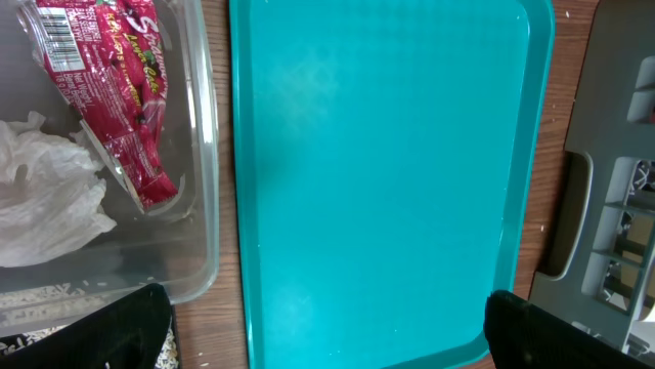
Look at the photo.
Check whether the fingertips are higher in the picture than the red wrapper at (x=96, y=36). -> no
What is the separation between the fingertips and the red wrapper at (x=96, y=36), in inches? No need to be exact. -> 8
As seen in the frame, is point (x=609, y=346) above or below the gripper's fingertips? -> below
